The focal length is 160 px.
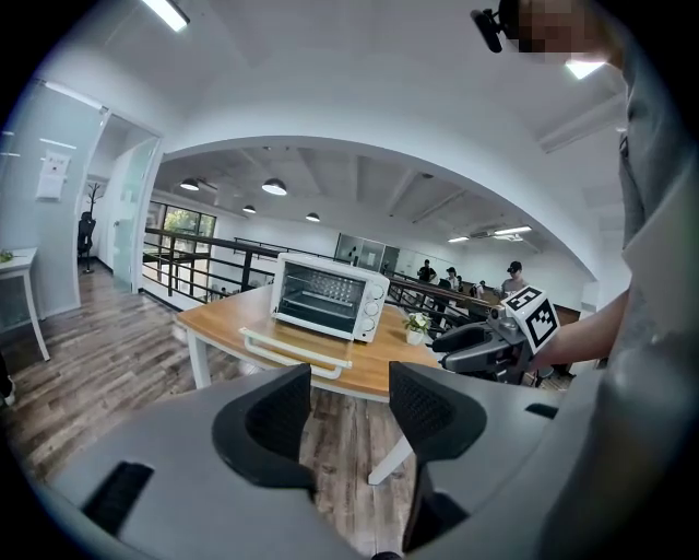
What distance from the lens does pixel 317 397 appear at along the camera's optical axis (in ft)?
3.691

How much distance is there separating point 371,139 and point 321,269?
1508 mm

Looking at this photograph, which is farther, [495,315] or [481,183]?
[481,183]

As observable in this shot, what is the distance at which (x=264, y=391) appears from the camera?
0.070m

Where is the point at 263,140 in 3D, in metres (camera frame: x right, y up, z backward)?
(-0.930, 1.571, -1.380)

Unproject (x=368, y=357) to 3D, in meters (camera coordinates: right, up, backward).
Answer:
(0.076, -0.269, -0.552)

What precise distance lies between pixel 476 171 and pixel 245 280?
2.665 m

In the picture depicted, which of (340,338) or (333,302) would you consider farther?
(333,302)

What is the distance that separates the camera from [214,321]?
494mm

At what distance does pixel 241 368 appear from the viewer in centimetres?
120.9

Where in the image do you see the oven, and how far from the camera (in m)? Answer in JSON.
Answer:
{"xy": [328, 299], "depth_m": 0.846}

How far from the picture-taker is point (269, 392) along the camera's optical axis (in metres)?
0.070

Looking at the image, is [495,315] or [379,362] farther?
[379,362]

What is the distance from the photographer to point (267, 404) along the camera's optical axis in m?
0.065

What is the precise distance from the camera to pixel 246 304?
70.3 cm

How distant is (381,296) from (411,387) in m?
0.503

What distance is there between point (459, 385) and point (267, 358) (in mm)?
494

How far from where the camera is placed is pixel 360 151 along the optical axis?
140.7 centimetres
